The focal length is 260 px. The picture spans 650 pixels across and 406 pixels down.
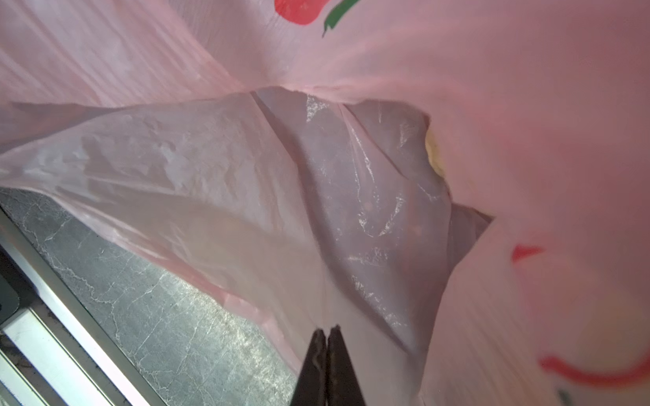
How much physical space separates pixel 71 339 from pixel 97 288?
0.036 metres

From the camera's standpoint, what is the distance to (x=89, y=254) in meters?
0.194

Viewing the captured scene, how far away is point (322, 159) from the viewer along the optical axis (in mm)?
215

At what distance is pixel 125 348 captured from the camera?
0.648 ft

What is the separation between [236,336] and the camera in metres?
0.210

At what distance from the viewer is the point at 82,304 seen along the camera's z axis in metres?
0.192

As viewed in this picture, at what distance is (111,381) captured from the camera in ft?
0.652

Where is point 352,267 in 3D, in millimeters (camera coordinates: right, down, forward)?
(23, 50, 223)

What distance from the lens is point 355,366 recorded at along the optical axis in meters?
0.220

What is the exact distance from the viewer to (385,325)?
0.228 meters

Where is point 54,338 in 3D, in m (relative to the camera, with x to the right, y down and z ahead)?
(-0.193, 0.090, 0.190)

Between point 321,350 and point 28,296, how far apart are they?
0.233m

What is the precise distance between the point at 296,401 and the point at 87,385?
22.3cm

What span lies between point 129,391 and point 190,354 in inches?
1.88

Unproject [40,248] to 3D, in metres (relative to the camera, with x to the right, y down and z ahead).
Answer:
(-0.203, 0.030, 0.188)

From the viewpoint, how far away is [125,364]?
0.198 m

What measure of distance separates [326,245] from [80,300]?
183 millimetres

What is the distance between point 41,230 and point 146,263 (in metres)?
0.075
